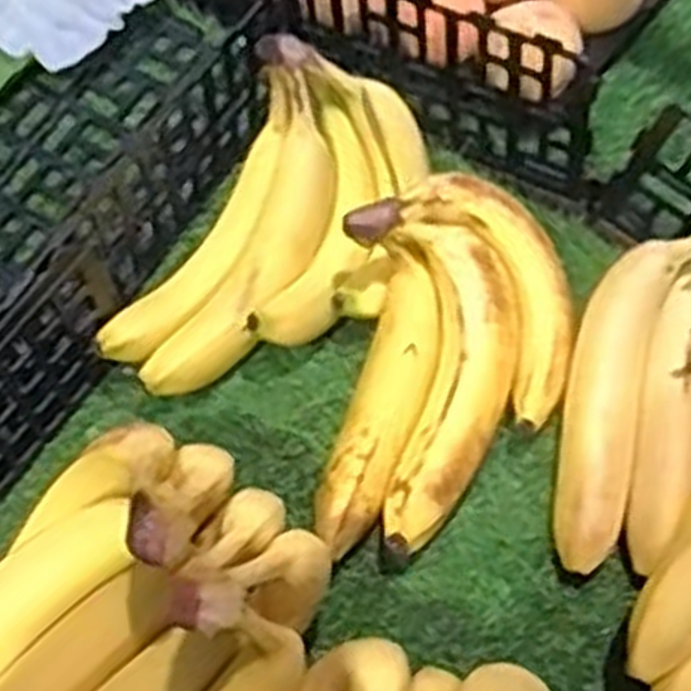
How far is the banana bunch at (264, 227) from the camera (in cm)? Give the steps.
Edges: (342, 69), (159, 396)
Actual size ~ 22.5 cm
Size in pixels = sqrt((342 - 159)**2 + (396 - 69)**2) = 375 px
Focal length ~ 1120 px
Depth = focal length * actual size / size in pixels = 1120 * 22.5 / 375 = 67.2 cm
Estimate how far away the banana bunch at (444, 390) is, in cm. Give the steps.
Edges: (442, 172), (408, 559)
Actual size ~ 22.4 cm
Size in pixels = sqrt((442 - 408)**2 + (559 - 172)**2) = 388 px
Depth = focal length * actual size / size in pixels = 1120 * 22.4 / 388 = 64.7 cm
